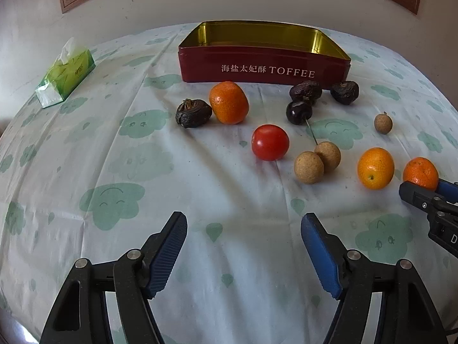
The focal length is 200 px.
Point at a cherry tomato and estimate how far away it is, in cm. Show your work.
Location: (269, 140)
Endpoints: (251, 142), (289, 142)
Span in the image = 289 - 251 = 38 px
True span ≈ 3.0 cm
Distance from the camera = focal length × true span / span in the image = 200 × 3.0 / 38 = 15.8 cm
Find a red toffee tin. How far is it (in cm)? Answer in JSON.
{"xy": [238, 51], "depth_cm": 21.1}
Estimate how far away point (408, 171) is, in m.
0.14
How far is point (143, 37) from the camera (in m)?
0.42
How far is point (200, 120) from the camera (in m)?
0.18
